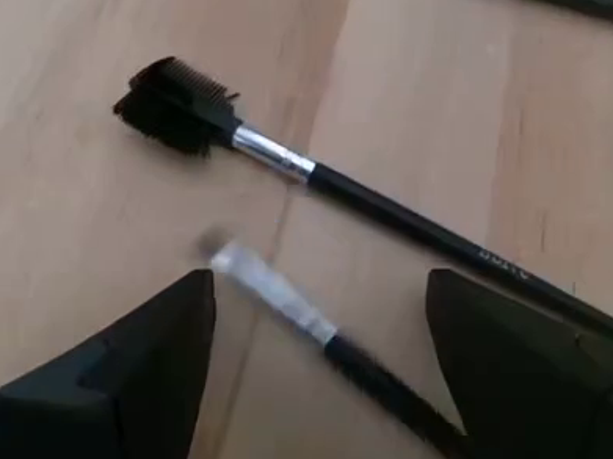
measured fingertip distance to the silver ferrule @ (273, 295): 1.5 cm
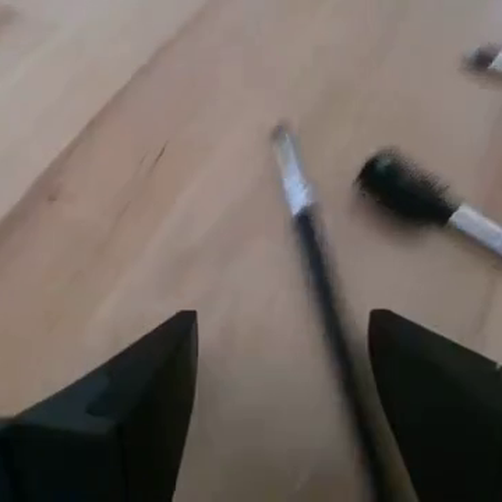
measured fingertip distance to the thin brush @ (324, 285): 2.7 cm
